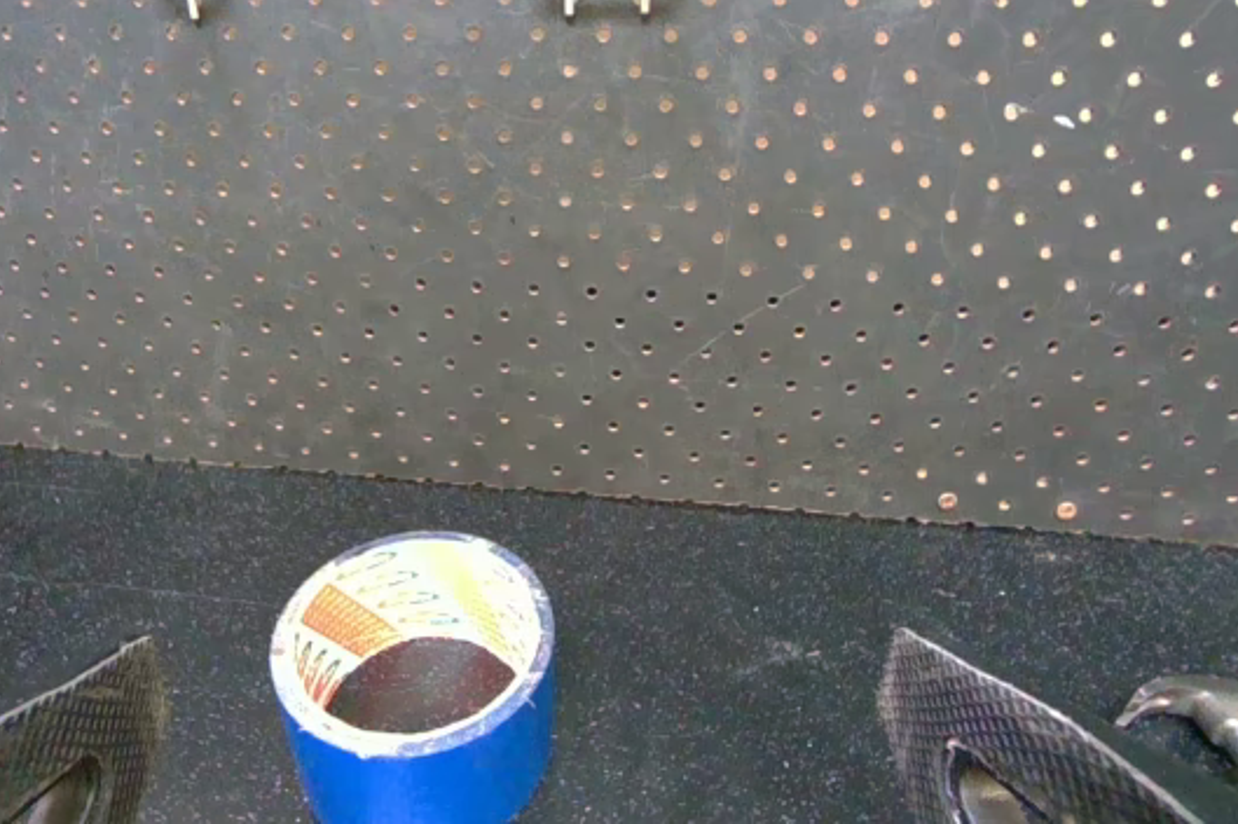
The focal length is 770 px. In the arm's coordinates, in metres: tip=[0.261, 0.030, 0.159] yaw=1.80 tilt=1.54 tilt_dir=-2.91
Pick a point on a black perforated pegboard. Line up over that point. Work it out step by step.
Black perforated pegboard: at (806, 246)
Going straight down, the gripper lands: below the picture
Error right in the picture: about 0.110 m
Error up in the picture: about 0.233 m
Picture right, in the arm's axes = (cos(yaw), sin(yaw)) = (cos(1.80), sin(1.80)) = (-0.227, 0.974)
Picture up, in the arm's axes = (-sin(yaw), cos(yaw)) = (-0.974, -0.227)
Move = error right * picture right + error up * picture up = 0.110 * (-0.227, 0.974) + 0.233 * (-0.974, -0.227) = (-0.252, 0.054) m
Goal = tip + move = (0.261, 0.030) + (-0.252, 0.054) = (0.009, 0.084) m
Length of the move = sqrt((-0.252)^2 + 0.054^2) = 0.258 m
Lined up before the move (within 0.02 m)? 0.258 >= 0.02, so no
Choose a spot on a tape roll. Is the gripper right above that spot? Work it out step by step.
Tape roll: at (417, 621)
Going straight down, the gripper lands: below the picture
Error right in the picture: about -0.044 m
Error up in the picture: about 0.144 m
Picture right, in the arm's axes = (cos(yaw), sin(yaw)) = (cos(1.80), sin(1.80)) = (-0.227, 0.974)
Picture up, in the arm's axes = (-sin(yaw), cos(yaw)) = (-0.974, -0.227)
Move = error right * picture right + error up * picture up = -0.044 * (-0.227, 0.974) + 0.144 * (-0.974, -0.227) = (-0.130, -0.076) m
Goal = tip + move = (0.261, 0.030) + (-0.130, -0.076) = (0.131, -0.046) m
Length of the move = sqrt((-0.130)^2 + (-0.076)^2) = 0.151 m
Lined up (within 0.02 m)? 0.151 >= 0.02, so no
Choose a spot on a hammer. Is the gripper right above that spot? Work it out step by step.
Hammer: at (1234, 715)
Going straight down, the gripper lands: below the picture
Error right in the picture: about 0.236 m
Error up in the picture: about 0.104 m
Picture right, in the arm's axes = (cos(yaw), sin(yaw)) = (cos(1.80), sin(1.80)) = (-0.227, 0.974)
Picture up, in the arm's axes = (-sin(yaw), cos(yaw)) = (-0.974, -0.227)
Move = error right * picture right + error up * picture up = 0.236 * (-0.227, 0.974) + 0.104 * (-0.974, -0.227) = (-0.155, 0.206) m
Goal = tip + move = (0.261, 0.030) + (-0.155, 0.206) = (0.106, 0.236) m
Length of the move = sqrt((-0.155)^2 + 0.206^2) = 0.258 m
Lined up (within 0.02 m)? 0.258 >= 0.02, so no
